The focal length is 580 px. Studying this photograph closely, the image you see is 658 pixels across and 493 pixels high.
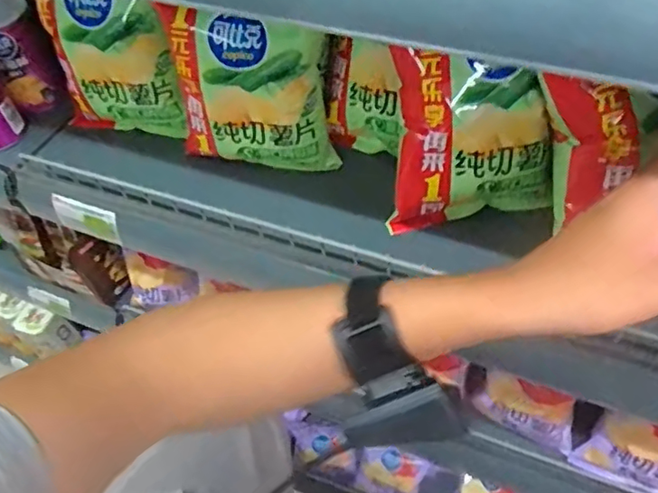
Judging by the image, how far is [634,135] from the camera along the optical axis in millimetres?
399

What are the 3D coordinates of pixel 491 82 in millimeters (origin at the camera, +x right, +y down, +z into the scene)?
(125, -126, 438)

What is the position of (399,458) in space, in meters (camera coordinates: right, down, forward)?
(0.110, 0.331, 0.904)

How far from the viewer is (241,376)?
1.110 feet

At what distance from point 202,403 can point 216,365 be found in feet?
0.07

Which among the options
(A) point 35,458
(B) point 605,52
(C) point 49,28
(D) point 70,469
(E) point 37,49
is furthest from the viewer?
(E) point 37,49

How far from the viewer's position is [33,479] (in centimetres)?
28.2

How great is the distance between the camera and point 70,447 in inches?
12.58

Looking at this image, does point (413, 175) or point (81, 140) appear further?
point (81, 140)

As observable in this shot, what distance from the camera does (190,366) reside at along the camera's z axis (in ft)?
1.12

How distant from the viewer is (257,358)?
1.115 ft

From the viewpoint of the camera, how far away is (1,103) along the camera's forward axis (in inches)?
24.48

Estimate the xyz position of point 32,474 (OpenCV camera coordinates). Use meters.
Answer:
(-0.141, 0.108, 0.282)

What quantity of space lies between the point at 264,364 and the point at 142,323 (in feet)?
0.27

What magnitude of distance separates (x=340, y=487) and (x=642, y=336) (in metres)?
0.65

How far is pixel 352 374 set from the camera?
0.34 metres

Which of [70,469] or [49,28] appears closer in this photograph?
[70,469]

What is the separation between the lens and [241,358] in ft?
1.12

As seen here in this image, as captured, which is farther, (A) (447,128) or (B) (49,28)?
(B) (49,28)

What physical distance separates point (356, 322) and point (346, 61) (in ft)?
0.97

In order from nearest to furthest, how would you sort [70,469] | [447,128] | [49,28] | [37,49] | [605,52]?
[605,52] < [70,469] < [447,128] < [49,28] < [37,49]

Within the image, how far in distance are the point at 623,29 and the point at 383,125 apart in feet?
1.04

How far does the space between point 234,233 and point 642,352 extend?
356 mm
